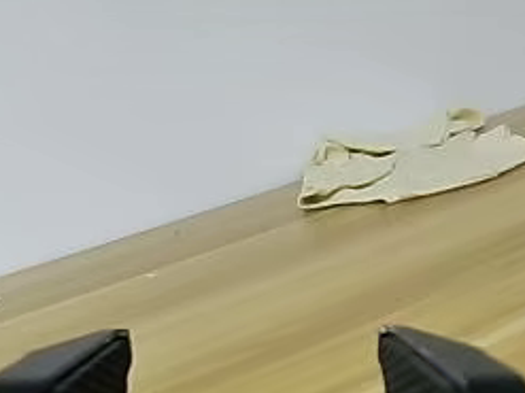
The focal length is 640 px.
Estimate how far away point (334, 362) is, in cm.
32.3
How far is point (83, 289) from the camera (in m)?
0.531
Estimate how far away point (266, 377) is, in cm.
32.4
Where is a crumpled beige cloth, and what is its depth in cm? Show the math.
Pixel: (417, 164)
Opposite edges: (300, 186), (520, 134)
Span in pixels = √((520 - 300)² + (186 - 134)²) = 226 px
Physical span ≈ 21.5 cm
Distance from the camera = focal length × physical span / span in pixels = 640 × 21.5 / 226 = 60.9 cm
